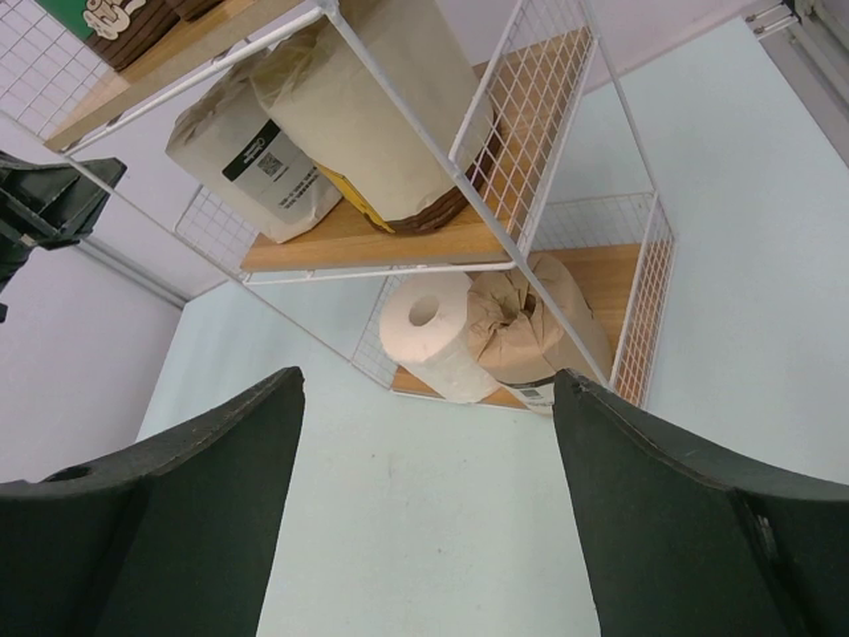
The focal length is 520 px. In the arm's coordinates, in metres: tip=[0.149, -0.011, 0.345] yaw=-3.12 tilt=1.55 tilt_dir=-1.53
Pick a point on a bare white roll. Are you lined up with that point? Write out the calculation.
Bare white roll: pixel (422, 317)
Where the gripper would land if it went straight down: (697, 581)
Gap right in the image ≈ -0.165 m
Gap up in the image ≈ 0.240 m
Image right, in the arm's axes = (cos(yaw), sin(yaw)) = (cos(-3.12), sin(-3.12)) = (-1.000, -0.022)
Image up, in the arm's axes = (-sin(yaw), cos(yaw)) = (0.022, -1.000)
Move = gap right × image right + gap up × image up = -0.165 × (-1.000, -0.022) + 0.240 × (0.022, -1.000) = (0.170, -0.236) m
Goal = tip + move = (0.149, -0.011) + (0.170, -0.236) = (0.319, -0.247) m
Distance to move = √(0.170² + (-0.236)²) = 0.291 m
Lined up (within 0.02 m)? 0.291 ≥ 0.02, so no
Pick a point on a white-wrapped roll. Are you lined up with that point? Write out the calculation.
White-wrapped roll: pixel (226, 142)
Where the gripper would land if it went straight down: (697, 581)
Gap right in the image ≈ -0.158 m
Gap up in the image ≈ 0.234 m
Image right, in the arm's axes = (cos(yaw), sin(yaw)) = (cos(-3.12), sin(-3.12)) = (-1.000, -0.022)
Image up, in the arm's axes = (-sin(yaw), cos(yaw)) = (0.022, -1.000)
Move = gap right × image right + gap up × image up = -0.158 × (-1.000, -0.022) + 0.234 × (0.022, -1.000) = (0.163, -0.231) m
Goal = tip + move = (0.149, -0.011) + (0.163, -0.231) = (0.312, -0.242) m
Distance to move = √(0.163² + (-0.231)²) = 0.283 m
Lined up (within 0.02 m)? 0.283 ≥ 0.02, so no
